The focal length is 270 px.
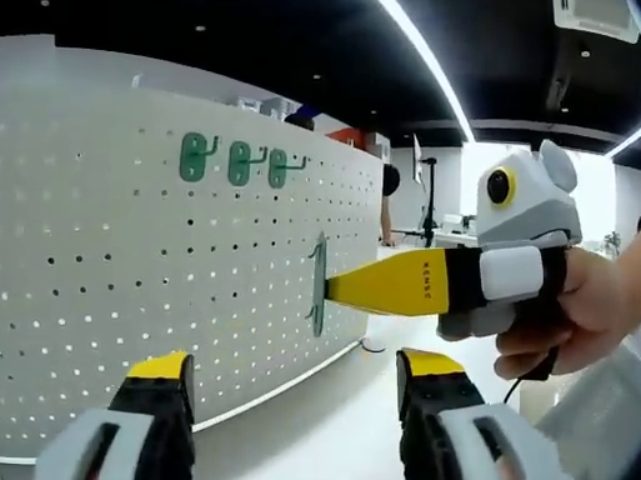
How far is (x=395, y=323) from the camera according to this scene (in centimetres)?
62.8

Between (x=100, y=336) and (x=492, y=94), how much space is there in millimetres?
4614

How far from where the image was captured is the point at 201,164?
0.215 metres

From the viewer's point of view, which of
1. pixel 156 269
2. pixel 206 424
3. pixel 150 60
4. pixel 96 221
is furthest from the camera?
pixel 150 60

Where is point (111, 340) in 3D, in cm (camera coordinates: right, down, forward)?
(-17.7, 9.1, 16.4)

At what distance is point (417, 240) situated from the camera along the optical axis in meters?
2.394

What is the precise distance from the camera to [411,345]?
514 millimetres

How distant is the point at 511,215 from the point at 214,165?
0.805ft

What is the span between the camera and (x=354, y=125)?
14.878 ft

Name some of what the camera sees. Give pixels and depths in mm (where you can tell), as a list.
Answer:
- white pegboard (78,251): 138 mm
- green hook (319,286)

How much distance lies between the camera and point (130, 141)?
6.28 inches

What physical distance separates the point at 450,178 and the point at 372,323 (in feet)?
17.638

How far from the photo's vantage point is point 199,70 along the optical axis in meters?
2.314

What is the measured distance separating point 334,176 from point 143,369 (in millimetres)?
339

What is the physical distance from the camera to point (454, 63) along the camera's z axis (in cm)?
242.6

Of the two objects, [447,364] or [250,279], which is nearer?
[447,364]

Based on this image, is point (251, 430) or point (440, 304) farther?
point (251, 430)

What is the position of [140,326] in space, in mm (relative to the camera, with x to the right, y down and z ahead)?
(-158, 80, 186)
